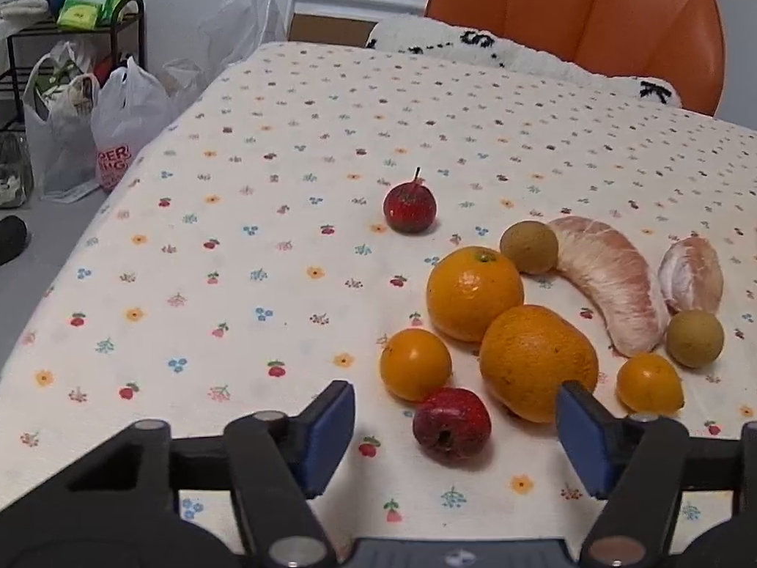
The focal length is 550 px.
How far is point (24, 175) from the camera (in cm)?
122.4
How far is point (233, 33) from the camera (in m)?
1.331
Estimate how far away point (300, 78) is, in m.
0.407
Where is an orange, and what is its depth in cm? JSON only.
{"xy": [530, 349], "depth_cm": 17.9}
